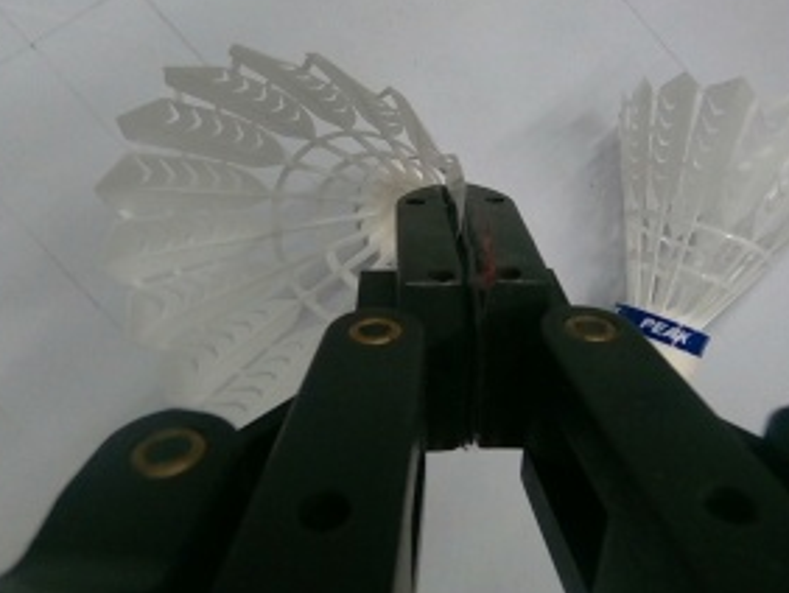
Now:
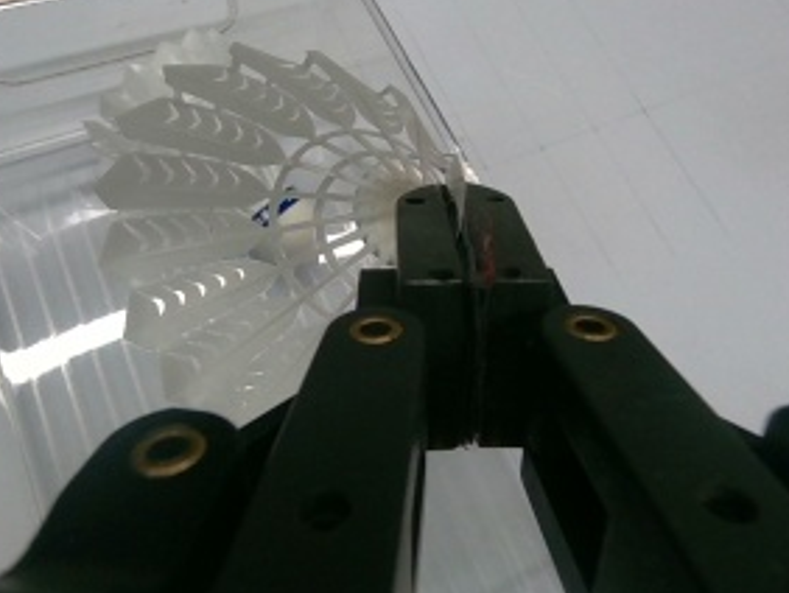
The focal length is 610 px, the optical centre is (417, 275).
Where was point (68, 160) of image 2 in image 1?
out of view
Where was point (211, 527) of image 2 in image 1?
on the gripper
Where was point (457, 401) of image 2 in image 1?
on the gripper
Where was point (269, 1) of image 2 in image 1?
out of view
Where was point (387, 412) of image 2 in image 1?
on the gripper
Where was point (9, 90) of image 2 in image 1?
out of view
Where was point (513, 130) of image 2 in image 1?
out of view
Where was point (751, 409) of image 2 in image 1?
hidden
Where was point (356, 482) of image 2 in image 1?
on the gripper
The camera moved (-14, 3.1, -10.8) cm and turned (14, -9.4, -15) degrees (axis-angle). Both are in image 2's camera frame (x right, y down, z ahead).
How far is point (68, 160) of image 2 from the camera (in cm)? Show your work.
In image 1: out of view, so can't triangulate
Depth ≈ 23.7 cm
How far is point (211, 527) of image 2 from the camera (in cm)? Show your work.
In image 1: it moves with the camera, so can't triangulate
Depth ≈ 5.4 cm
